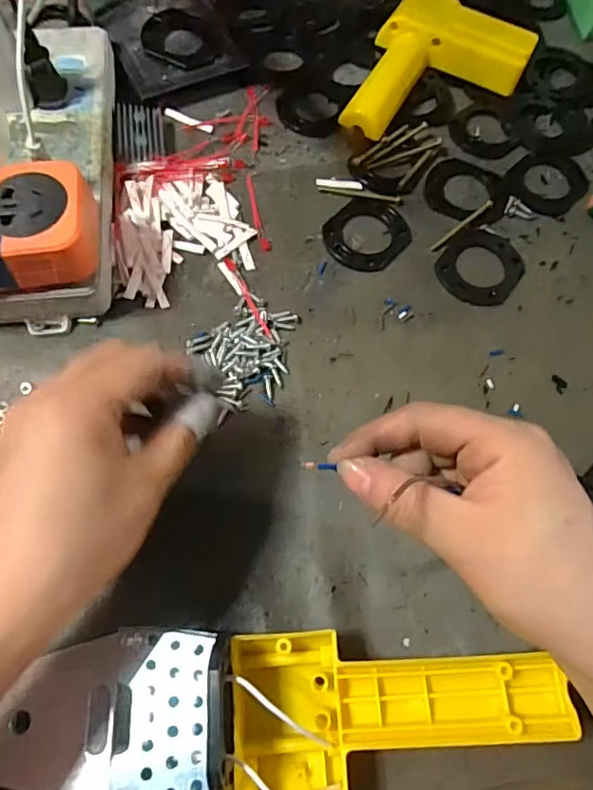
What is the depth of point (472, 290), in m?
0.355
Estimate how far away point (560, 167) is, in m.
0.386
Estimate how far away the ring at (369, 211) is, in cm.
36.2
